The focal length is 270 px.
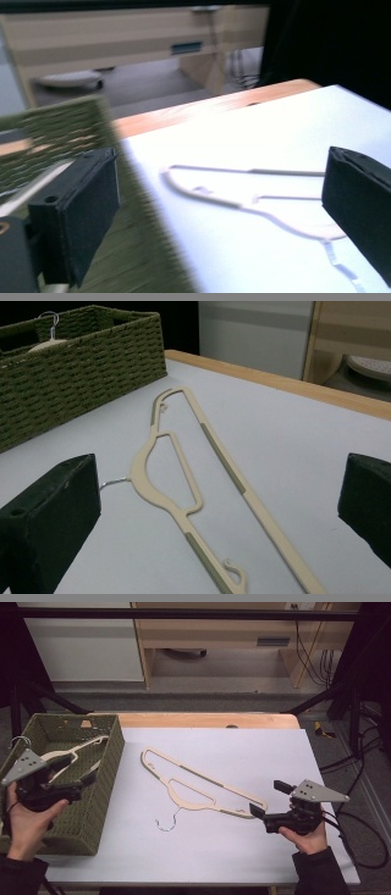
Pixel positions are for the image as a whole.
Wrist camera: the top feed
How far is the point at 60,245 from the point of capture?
6.4 cm

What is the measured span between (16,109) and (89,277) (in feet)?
4.265

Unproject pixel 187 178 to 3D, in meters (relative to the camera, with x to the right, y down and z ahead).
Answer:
(-0.012, 0.048, 0.391)

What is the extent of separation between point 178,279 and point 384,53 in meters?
1.175

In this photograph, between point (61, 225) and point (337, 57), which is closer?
point (61, 225)

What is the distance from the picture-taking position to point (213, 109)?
0.599m

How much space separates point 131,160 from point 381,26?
115.3cm

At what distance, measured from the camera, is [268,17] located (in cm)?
142.0

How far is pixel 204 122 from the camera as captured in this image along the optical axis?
0.514 meters

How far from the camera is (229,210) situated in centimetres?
35.1

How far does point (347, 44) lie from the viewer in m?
1.134

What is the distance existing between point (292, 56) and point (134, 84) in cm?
110.9

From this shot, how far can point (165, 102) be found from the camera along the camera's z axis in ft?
5.902

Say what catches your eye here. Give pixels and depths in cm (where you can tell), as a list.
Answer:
- basket wall (26, 151): 31.2 cm
- hanger (240, 196)

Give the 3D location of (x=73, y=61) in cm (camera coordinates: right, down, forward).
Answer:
(-61.3, -42.8, 132.7)

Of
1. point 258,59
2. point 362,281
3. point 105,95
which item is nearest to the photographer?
point 362,281

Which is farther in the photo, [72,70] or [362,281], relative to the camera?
[72,70]

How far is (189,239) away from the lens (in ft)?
1.024
